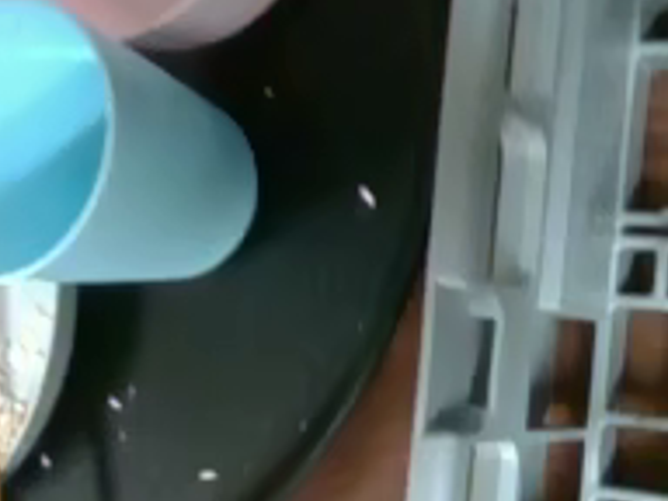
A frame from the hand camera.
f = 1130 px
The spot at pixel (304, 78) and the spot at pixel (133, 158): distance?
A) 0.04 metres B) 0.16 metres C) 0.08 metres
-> C
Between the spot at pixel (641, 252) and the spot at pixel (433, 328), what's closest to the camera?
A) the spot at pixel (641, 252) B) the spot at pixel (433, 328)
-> B
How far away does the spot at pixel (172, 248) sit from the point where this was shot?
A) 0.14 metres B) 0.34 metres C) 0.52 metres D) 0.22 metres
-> B
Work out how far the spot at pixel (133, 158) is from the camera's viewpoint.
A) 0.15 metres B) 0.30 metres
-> B
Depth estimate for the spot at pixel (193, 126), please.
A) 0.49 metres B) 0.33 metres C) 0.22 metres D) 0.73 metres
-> B
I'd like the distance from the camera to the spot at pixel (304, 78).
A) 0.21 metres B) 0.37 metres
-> B
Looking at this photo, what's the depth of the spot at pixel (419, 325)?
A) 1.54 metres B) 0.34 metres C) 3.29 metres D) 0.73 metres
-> B
